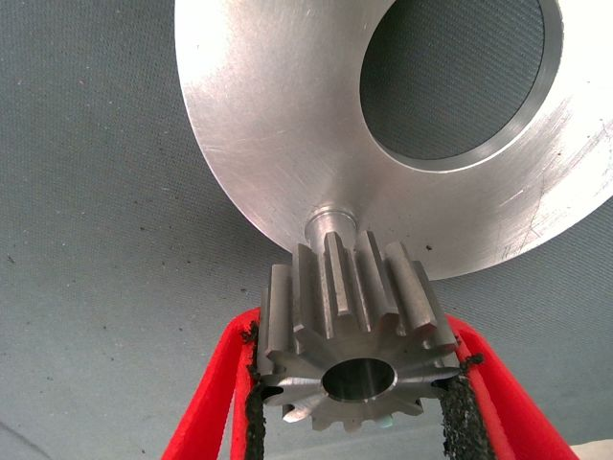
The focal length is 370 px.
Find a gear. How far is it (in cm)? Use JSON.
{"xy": [356, 344], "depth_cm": 7.1}
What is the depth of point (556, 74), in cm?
9.3
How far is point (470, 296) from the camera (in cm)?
14.9
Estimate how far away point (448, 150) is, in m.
0.11
